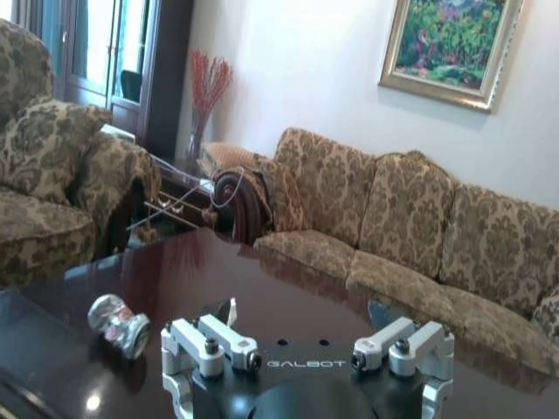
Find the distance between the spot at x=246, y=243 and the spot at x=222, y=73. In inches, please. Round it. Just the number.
55
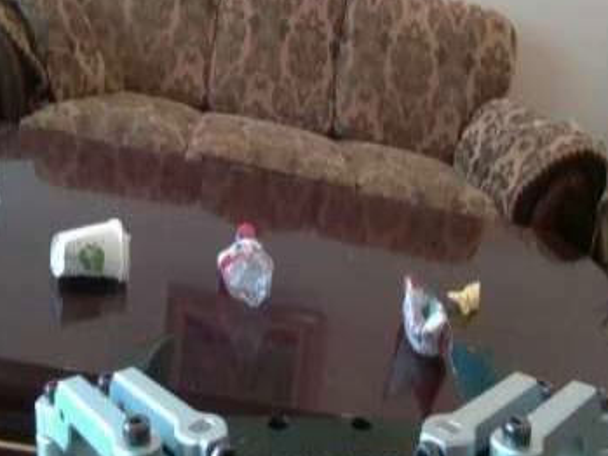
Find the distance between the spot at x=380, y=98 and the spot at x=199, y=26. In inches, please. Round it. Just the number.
31
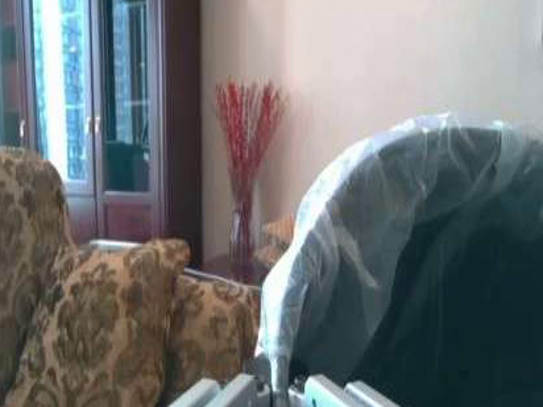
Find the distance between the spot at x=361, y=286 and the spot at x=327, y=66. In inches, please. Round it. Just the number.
87
